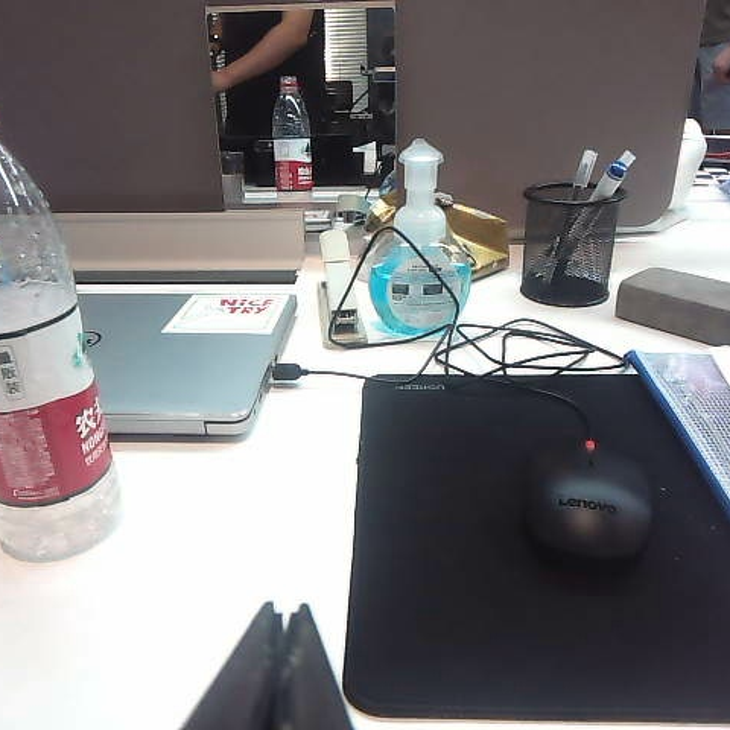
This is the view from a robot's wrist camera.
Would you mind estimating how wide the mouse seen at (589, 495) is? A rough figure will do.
Width-wise, the mouse seen at (589, 495) comes in at 0.06 m.
